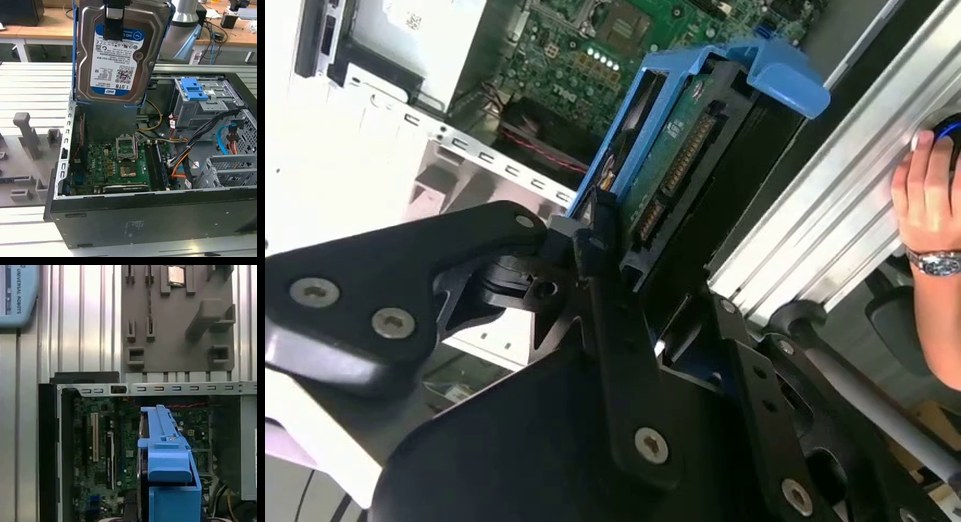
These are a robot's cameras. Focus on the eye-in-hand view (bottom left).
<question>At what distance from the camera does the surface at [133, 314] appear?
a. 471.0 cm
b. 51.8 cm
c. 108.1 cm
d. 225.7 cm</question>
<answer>b.</answer>
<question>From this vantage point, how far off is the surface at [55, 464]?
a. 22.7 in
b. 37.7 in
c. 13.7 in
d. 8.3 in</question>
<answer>c.</answer>
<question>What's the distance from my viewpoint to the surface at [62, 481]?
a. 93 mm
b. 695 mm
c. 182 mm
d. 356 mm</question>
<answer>d.</answer>
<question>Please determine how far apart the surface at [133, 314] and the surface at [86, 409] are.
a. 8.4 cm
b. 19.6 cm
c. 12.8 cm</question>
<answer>b.</answer>
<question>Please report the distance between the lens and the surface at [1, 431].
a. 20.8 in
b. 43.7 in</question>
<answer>a.</answer>
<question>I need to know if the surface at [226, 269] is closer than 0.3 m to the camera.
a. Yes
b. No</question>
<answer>b.</answer>
